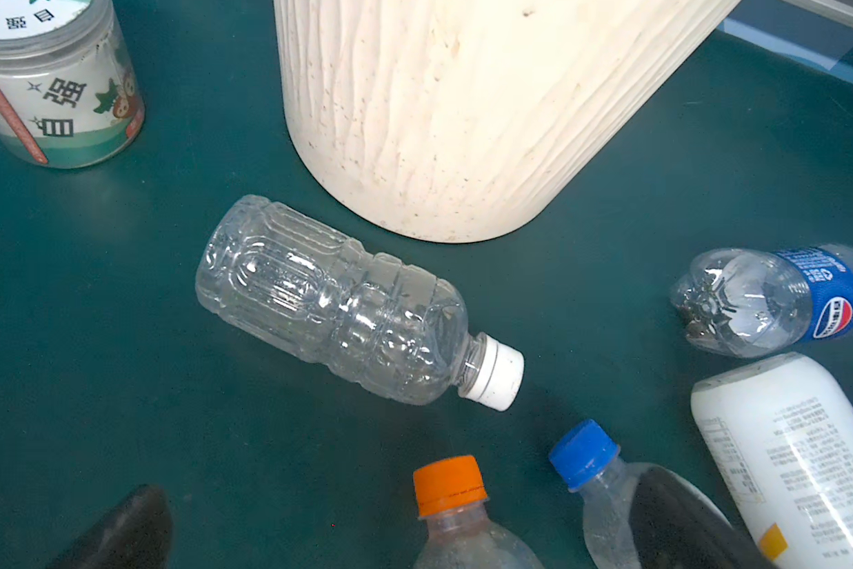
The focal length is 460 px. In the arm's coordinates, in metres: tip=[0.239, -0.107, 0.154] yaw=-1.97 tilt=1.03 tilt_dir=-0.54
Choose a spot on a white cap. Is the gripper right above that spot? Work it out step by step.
White cap: pixel (500, 365)
Where the gripper would land: (323, 507)
Offset right in the picture ≈ 0.074 m
Offset up in the picture ≈ 0.053 m
Picture right, in the arm's axes = (cos(yaw), sin(yaw)) = (cos(-1.97), sin(-1.97)) = (-0.389, -0.921)
Picture up, in the arm's axes = (-sin(yaw), cos(yaw)) = (0.921, -0.389)
Move = offset right · picture right + offset up · picture up = 0.074 · (-0.389, -0.921) + 0.053 · (0.921, -0.389) = (0.020, -0.089) m
New position = tip + move = (0.239, -0.107) + (0.020, -0.089) = (0.259, -0.196) m
Length of the move = √(0.020² + (-0.089)²) = 0.091 m
Lined up (within 0.02 m)? 0.091 ≥ 0.02, so no
